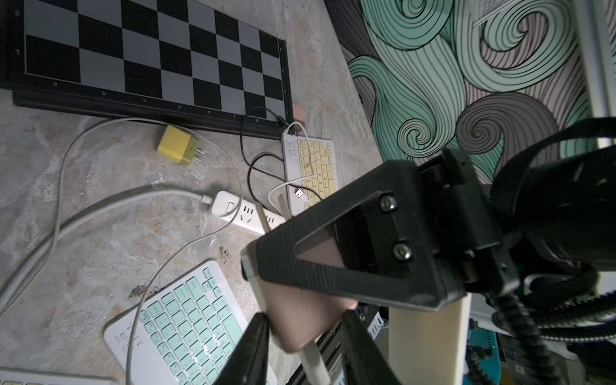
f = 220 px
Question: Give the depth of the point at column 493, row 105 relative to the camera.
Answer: 20.6 inches

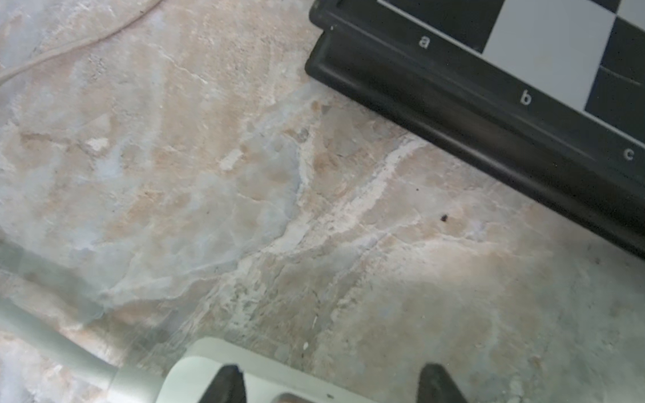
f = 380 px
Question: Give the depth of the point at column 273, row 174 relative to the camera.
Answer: 6.1 inches

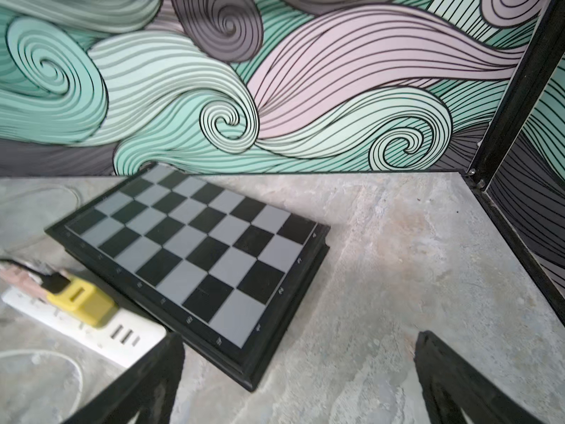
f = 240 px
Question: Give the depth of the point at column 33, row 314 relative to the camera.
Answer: 11.5 inches

